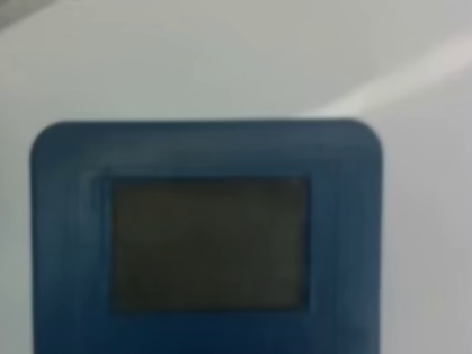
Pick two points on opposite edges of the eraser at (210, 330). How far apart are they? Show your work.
Real size ≈ 5.1 cm
Edges: (34, 330), (377, 330)
Size in pixels = 377 − 34 = 343 px
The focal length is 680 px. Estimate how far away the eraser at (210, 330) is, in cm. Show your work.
Depth = focal length × real size / size in pixels = 680 × 5.1 / 343 = 10.1 cm
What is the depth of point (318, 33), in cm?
29.9
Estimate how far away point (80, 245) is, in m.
0.102
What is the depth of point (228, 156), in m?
0.101
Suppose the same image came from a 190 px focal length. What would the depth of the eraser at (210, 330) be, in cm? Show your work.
Depth = focal length × real size / size in pixels = 190 × 5.1 / 343 = 2.8 cm
